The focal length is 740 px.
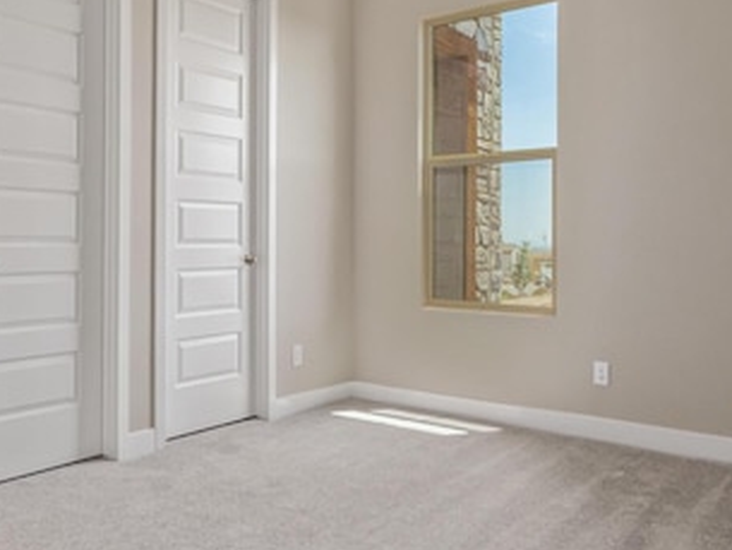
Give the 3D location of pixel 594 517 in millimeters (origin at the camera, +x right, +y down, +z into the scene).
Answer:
(827, 877, 2814)

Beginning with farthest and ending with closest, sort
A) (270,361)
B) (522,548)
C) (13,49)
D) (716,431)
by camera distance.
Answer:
(270,361) > (716,431) > (13,49) > (522,548)

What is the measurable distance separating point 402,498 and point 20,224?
76.1 inches

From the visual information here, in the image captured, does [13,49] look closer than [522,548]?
No

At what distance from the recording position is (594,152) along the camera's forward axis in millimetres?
3869

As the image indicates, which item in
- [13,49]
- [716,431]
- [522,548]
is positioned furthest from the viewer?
[716,431]

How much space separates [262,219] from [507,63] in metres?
1.65

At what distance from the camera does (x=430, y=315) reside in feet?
14.8

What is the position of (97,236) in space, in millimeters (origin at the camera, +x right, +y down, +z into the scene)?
(-1233, -181, 3340)

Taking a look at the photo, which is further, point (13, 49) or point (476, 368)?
point (476, 368)

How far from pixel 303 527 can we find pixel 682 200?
234cm

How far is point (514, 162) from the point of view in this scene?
4.19 metres

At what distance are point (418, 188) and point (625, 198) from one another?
1.25 meters

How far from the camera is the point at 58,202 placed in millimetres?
3219

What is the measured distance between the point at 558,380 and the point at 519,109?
1.50 m

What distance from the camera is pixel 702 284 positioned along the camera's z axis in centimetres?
358

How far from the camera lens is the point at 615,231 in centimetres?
382

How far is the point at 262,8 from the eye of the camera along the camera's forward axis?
4.13m

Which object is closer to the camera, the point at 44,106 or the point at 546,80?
the point at 44,106

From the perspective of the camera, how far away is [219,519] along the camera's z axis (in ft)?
8.94

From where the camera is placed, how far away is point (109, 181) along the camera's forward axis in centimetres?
330

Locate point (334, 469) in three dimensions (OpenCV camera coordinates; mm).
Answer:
(-144, 851, 3341)

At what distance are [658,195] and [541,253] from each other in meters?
0.69
